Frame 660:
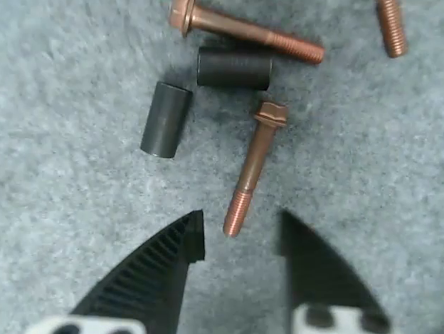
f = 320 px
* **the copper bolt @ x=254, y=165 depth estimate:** 6.4 in.
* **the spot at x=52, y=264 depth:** 7.2 in.
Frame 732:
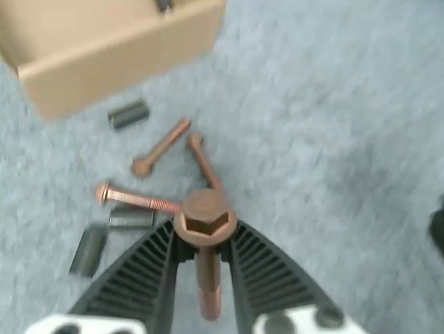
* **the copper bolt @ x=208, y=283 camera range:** 5.2 in.
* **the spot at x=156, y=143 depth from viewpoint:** 12.0 in.
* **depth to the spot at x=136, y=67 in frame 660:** 6.3 in.
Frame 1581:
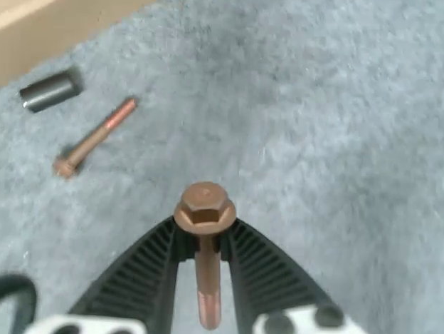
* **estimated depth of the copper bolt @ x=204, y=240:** 4.5 in.
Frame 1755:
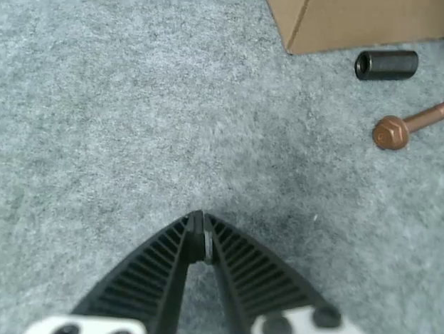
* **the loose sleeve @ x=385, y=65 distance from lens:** 8.0 in.
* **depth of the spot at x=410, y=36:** 8.9 in.
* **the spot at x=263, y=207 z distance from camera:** 6.8 in.
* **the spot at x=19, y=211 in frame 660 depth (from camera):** 6.9 in.
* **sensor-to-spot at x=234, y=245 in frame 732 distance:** 4.2 in.
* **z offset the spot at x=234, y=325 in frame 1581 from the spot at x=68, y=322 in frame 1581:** 7.9 in.
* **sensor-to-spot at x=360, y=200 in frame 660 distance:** 7.1 in.
